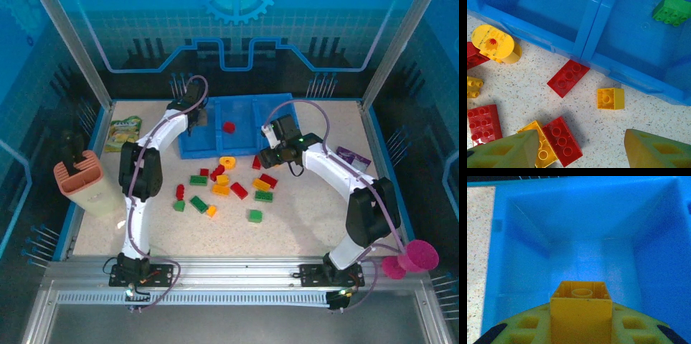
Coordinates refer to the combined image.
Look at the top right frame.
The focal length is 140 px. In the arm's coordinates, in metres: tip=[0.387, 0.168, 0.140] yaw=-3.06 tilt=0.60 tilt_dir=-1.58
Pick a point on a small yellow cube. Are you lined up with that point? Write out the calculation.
Small yellow cube: pixel (610, 99)
Where the gripper would land if it went straight down: (576, 118)
Error right in the image: about 0.048 m
Error up in the image: about 0.028 m
Image right, in the arm's axes = (cos(yaw), sin(yaw)) = (cos(-3.06), sin(-3.06)) = (-0.997, -0.082)
Image up, in the arm's axes = (-sin(yaw), cos(yaw)) = (0.082, -0.997)
Move = error right * image right + error up * image up = 0.048 * (-0.997, -0.082) + 0.028 * (0.082, -0.997) = (-0.046, -0.032) m
Target = tip + move = (0.387, 0.168) + (-0.046, -0.032) = (0.341, 0.136) m
Length of the move = sqrt((-0.046)^2 + (-0.032)^2) = 0.056 m
Lined up (within 0.02 m)? 0.056 >= 0.02, so no
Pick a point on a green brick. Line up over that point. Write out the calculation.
Green brick: pixel (671, 12)
Where the gripper would land if it went straight down: (576, 118)
Error right in the image: about 0.151 m
Error up in the image: about 0.163 m
Image right, in the arm's axes = (cos(yaw), sin(yaw)) = (cos(-3.06), sin(-3.06)) = (-0.997, -0.082)
Image up, in the arm's axes = (-sin(yaw), cos(yaw)) = (0.082, -0.997)
Move = error right * image right + error up * image up = 0.151 * (-0.997, -0.082) + 0.163 * (0.082, -0.997) = (-0.137, -0.175) m
Target = tip + move = (0.387, 0.168) + (-0.137, -0.175) = (0.250, -0.007) m
Length of the move = sqrt((-0.137)^2 + (-0.175)^2) = 0.222 m
Already lined up (within 0.02 m)? 0.222 >= 0.02, so no
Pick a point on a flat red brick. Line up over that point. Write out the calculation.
Flat red brick: pixel (568, 77)
Where the gripper would land if it went straight down: (576, 118)
Error right in the image: about -0.012 m
Error up in the image: about 0.060 m
Image right, in the arm's axes = (cos(yaw), sin(yaw)) = (cos(-3.06), sin(-3.06)) = (-0.997, -0.082)
Image up, in the arm's axes = (-sin(yaw), cos(yaw)) = (0.082, -0.997)
Move = error right * image right + error up * image up = -0.012 * (-0.997, -0.082) + 0.060 * (0.082, -0.997) = (0.017, -0.059) m
Target = tip + move = (0.387, 0.168) + (0.017, -0.059) = (0.404, 0.109) m
Length of the move = sqrt(0.017^2 + (-0.059)^2) = 0.061 m
Already lined up (within 0.02 m)? 0.061 >= 0.02, so no
